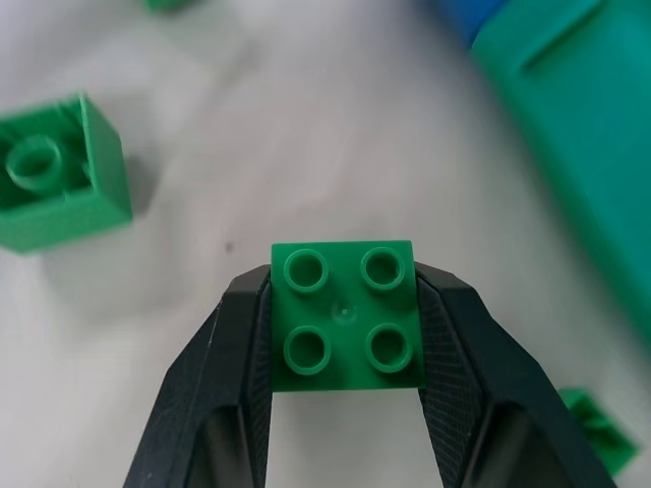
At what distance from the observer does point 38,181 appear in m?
0.108

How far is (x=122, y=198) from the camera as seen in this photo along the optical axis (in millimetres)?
125

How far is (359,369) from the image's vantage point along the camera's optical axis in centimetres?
8.2

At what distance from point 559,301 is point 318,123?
0.094 meters

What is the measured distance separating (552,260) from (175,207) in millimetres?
117

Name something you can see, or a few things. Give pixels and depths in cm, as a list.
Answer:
- square four-stud green brick (348, 316): 8.5 cm

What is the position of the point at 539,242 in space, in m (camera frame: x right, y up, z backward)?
(0.066, 0.000, -0.119)

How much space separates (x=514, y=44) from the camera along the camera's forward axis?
10.4 cm

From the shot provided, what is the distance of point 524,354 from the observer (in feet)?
0.206

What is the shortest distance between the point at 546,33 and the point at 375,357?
90 millimetres

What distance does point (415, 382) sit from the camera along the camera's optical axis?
8.1cm

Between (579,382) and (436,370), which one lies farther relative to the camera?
(579,382)

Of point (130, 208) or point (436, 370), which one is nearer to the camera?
point (436, 370)

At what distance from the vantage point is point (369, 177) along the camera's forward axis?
0.433ft

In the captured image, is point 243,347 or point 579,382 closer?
point 243,347

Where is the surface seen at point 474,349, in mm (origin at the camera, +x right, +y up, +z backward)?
(25, -17, -63)

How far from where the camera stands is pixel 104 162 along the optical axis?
0.381 ft

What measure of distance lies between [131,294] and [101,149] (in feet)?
0.142
